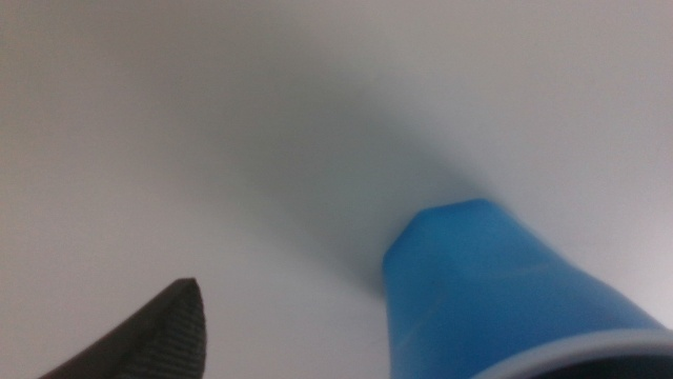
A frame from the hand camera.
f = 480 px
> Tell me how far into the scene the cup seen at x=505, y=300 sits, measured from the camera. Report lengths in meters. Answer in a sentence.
Relative to the camera, the cup seen at x=505, y=300 sits at a depth of 0.111 m.
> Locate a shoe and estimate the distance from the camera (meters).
I can't tell, because I don't see any shoe.
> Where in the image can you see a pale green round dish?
I can't find the pale green round dish in this picture.
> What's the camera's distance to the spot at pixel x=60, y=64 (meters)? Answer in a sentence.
The photo places the spot at pixel x=60, y=64 at a depth of 0.121 m.
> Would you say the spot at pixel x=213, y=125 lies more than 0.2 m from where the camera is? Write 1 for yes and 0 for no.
0
